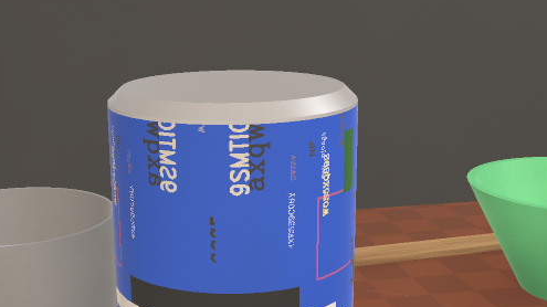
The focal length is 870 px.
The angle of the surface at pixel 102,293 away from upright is 3 degrees.
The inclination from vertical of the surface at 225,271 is 0 degrees.
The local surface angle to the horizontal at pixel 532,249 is 62 degrees.
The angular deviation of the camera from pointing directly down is 77 degrees.
